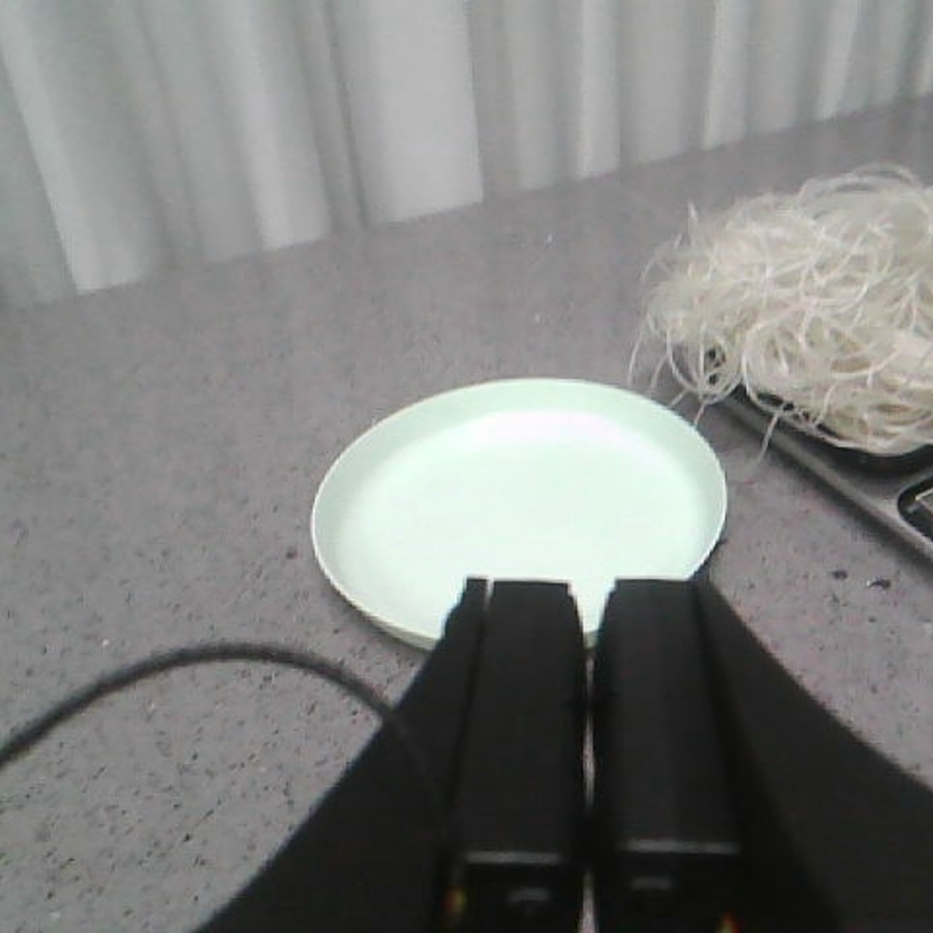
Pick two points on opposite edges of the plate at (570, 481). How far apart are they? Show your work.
Real size ≈ 18.2 cm
Opposite edges: (311, 518), (723, 504)
Apparent size = √((723 - 311)² + (518 - 504)²) = 412 px
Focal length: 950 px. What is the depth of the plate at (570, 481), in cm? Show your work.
Distance from the camera = focal length × real size / apparent size = 950 × 18.2 / 412 = 42.0 cm
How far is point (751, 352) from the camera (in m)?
0.445
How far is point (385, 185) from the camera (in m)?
0.769
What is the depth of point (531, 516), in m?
0.443
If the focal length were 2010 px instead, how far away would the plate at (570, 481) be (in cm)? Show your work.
Distance from the camera = focal length × real size / apparent size = 2010 × 18.2 / 412 = 88.8 cm
